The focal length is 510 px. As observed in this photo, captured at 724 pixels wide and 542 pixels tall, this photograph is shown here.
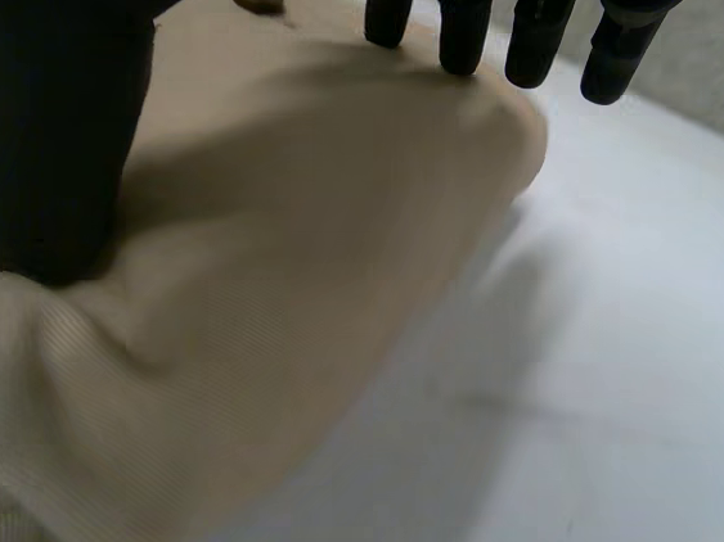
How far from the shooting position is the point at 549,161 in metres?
0.303

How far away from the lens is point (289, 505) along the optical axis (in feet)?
0.372

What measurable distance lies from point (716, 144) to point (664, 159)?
0.146m

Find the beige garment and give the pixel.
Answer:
[296,247]

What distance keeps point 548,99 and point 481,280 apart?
0.928ft

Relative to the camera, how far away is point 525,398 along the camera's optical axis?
0.155 m

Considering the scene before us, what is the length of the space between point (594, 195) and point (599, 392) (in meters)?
0.153

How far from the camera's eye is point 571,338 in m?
0.182

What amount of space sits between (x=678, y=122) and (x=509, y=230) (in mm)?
388

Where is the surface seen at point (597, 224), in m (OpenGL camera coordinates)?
(0.120, 0.024, -0.256)

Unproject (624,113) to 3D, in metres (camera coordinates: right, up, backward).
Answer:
(0.240, 0.144, -0.454)

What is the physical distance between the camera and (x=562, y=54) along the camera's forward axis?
1.881ft

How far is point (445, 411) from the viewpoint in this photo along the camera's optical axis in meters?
0.144

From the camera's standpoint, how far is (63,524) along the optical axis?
0.071m

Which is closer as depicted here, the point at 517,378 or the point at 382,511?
the point at 382,511

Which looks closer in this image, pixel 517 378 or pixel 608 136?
pixel 517 378

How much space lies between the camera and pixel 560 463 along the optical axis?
0.141 meters
